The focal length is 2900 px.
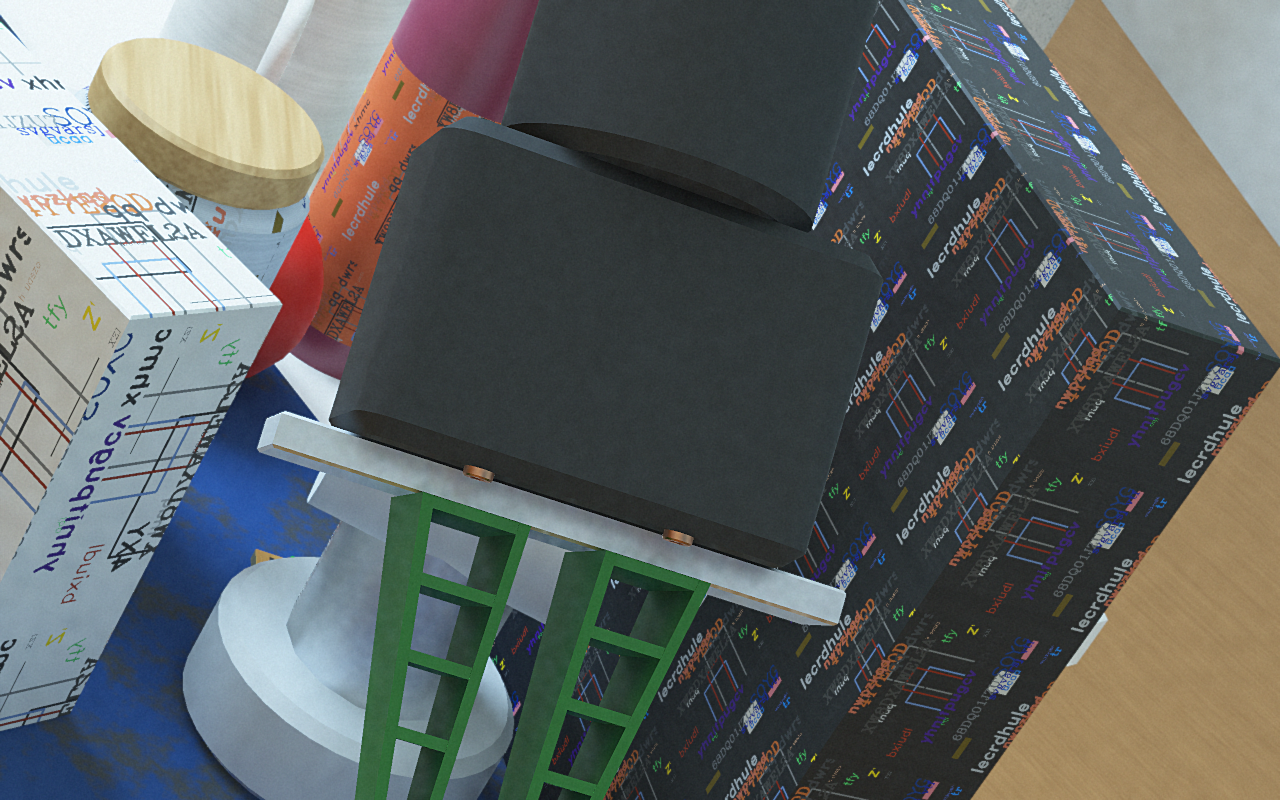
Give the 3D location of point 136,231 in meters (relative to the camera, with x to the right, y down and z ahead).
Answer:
(-0.135, -0.045, 0.779)

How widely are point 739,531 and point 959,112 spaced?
1.205 ft

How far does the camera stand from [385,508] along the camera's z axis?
0.828m

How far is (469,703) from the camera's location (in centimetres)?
45.5

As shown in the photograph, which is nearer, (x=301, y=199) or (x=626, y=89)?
(x=626, y=89)

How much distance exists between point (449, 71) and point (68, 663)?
0.972 feet

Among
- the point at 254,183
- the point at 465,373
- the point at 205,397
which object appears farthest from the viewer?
the point at 254,183

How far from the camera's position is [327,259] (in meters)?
1.077

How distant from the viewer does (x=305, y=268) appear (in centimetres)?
101.7

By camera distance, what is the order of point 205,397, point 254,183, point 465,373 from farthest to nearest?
point 254,183
point 205,397
point 465,373

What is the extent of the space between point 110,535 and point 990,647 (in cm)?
24.4

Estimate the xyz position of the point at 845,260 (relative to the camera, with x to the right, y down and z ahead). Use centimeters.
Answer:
(3.3, -2.3, 46.8)

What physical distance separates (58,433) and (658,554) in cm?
33.3

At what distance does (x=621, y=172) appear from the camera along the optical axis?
0.461 metres

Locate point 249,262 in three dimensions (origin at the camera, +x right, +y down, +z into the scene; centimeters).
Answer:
(-11.8, -4.1, 87.2)

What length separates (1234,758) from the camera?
10.078 ft

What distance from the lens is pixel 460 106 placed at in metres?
1.040

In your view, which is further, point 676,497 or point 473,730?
point 473,730

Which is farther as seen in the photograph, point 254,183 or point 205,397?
point 254,183

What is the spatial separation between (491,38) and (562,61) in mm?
575

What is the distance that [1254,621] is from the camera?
11.107 ft

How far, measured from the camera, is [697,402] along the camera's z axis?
0.460 metres

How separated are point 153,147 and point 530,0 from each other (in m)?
0.223
